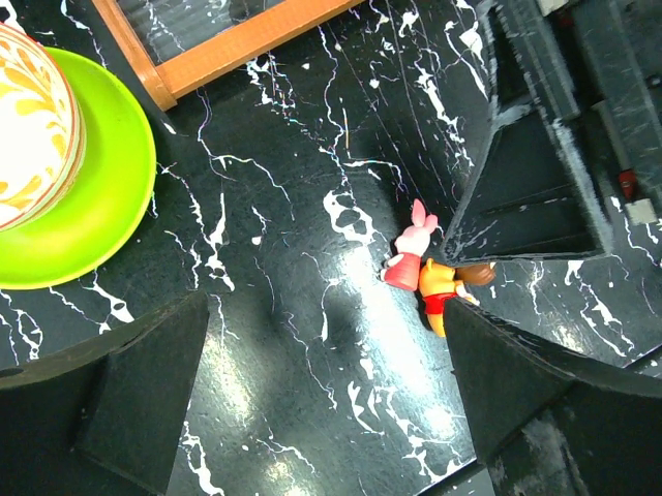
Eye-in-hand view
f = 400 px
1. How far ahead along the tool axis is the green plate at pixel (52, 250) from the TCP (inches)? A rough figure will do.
3
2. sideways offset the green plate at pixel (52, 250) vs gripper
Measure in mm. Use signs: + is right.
-175
